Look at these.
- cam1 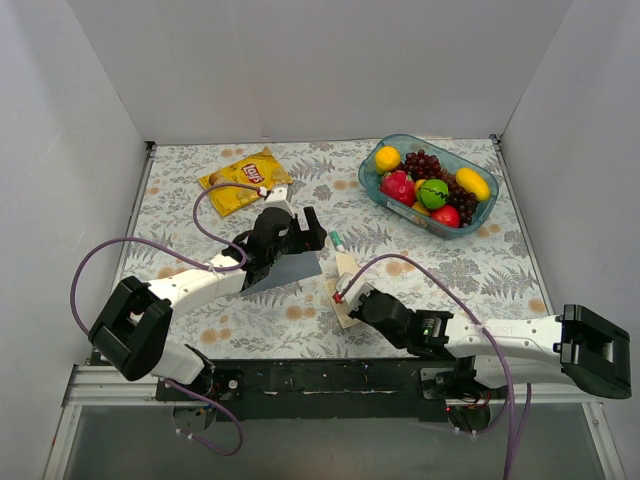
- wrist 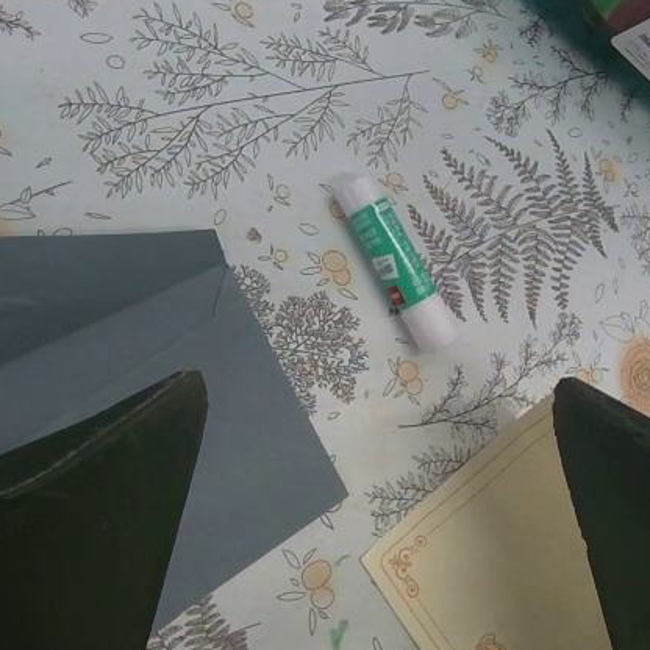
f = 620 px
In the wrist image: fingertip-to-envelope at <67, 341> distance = 0.135 m.
